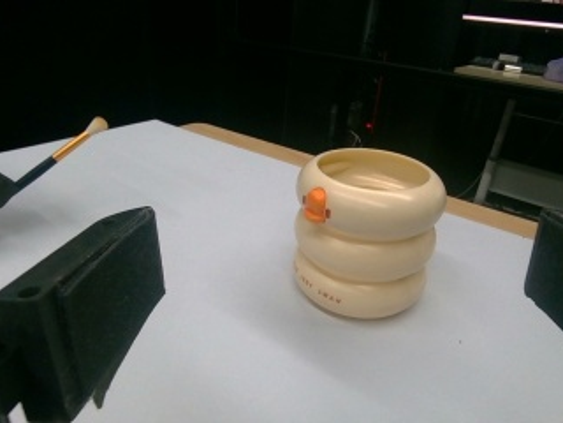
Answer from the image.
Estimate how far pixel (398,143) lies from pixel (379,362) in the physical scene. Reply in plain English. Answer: Estimated: 161.5 cm.
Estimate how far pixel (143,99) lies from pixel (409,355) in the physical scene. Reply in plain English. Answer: Estimated: 139.7 cm.
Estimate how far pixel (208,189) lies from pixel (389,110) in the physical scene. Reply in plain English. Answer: Estimated: 147.9 cm.
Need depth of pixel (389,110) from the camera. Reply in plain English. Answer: Somewhere near 173.7 cm.
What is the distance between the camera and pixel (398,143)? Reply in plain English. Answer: The camera is 172.3 cm from pixel (398,143).
